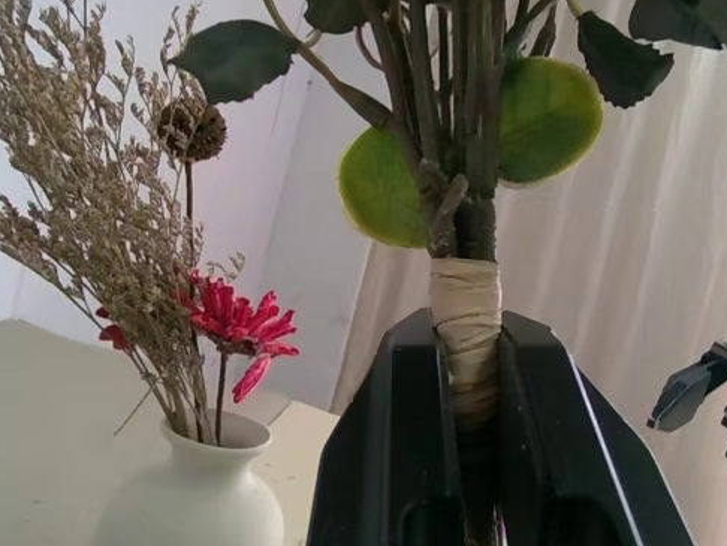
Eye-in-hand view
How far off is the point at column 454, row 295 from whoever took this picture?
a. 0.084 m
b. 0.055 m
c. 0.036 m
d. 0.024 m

a. 0.084 m

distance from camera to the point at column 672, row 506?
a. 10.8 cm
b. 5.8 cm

b. 5.8 cm

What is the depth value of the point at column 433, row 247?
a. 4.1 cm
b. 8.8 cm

b. 8.8 cm

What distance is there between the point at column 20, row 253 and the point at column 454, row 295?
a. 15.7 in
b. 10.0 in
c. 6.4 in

c. 6.4 in

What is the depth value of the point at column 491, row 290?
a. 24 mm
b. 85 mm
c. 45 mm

b. 85 mm

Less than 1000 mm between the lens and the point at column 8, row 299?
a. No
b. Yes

b. Yes

